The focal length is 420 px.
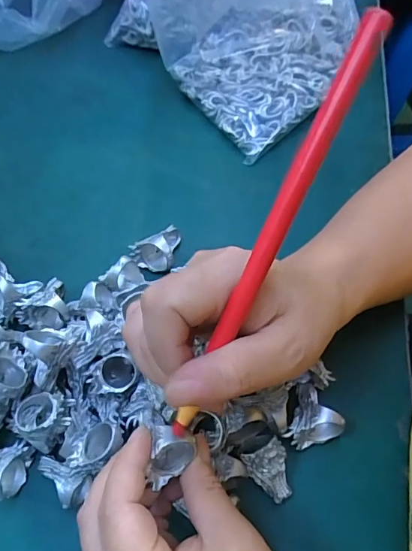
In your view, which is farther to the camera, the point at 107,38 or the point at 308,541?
the point at 107,38

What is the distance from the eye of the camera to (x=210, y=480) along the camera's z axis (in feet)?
0.620

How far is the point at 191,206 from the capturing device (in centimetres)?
35.6

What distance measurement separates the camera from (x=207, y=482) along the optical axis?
0.187 metres

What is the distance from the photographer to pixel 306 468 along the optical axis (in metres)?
0.243

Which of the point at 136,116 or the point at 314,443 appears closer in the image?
the point at 314,443

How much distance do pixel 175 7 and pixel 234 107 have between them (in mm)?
117

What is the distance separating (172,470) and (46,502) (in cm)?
10.0

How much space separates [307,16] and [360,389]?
1.020 ft

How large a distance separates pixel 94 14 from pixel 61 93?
110 mm

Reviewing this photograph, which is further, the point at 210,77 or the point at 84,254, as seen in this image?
the point at 210,77

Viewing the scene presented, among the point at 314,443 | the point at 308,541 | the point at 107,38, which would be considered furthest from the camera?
the point at 107,38

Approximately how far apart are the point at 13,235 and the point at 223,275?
0.751ft

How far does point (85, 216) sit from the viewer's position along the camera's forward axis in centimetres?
34.7

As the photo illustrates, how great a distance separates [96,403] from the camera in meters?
0.244

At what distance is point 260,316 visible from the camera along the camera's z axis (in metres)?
0.181

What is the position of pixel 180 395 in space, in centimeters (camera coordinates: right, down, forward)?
(-1.1, 4.9, 16.0)

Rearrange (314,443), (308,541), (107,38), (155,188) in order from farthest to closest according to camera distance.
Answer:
1. (107,38)
2. (155,188)
3. (314,443)
4. (308,541)

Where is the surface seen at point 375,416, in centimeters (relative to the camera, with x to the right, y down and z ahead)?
(10.8, 9.3, 26.9)

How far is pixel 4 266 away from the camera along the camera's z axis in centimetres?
31.1

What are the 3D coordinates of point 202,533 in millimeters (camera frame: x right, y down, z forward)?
(-1, 111, 166)

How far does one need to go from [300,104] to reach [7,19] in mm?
285

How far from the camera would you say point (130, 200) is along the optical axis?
1.183 feet
